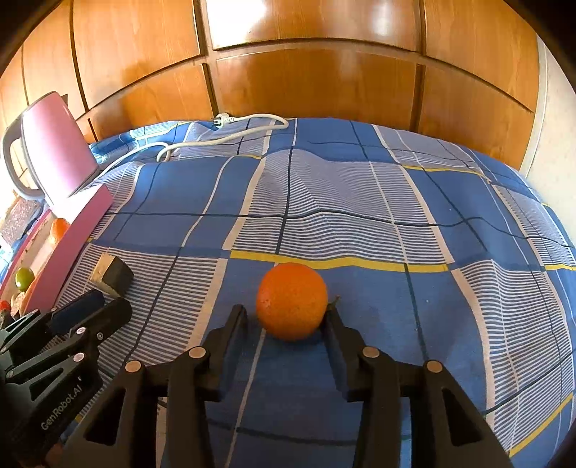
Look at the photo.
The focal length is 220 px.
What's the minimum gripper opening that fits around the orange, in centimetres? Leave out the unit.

3.4

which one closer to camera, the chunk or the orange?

orange

